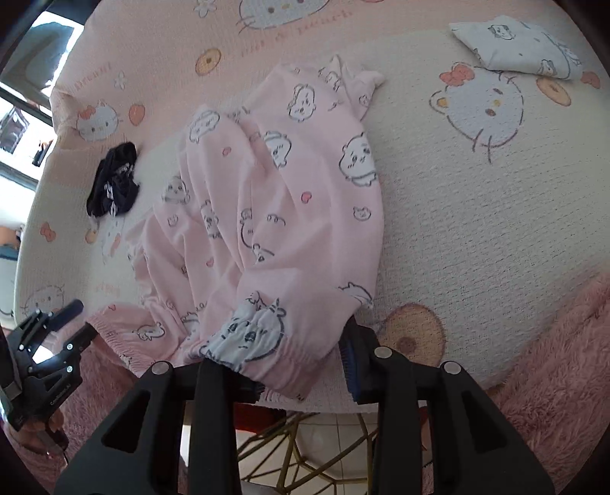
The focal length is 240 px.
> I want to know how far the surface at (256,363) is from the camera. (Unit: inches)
2.6in
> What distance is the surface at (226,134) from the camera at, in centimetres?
16.5cm
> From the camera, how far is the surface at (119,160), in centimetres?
37.1cm
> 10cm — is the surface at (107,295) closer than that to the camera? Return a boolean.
False
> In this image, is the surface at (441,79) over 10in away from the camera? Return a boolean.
False
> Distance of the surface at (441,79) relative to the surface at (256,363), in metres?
0.256m
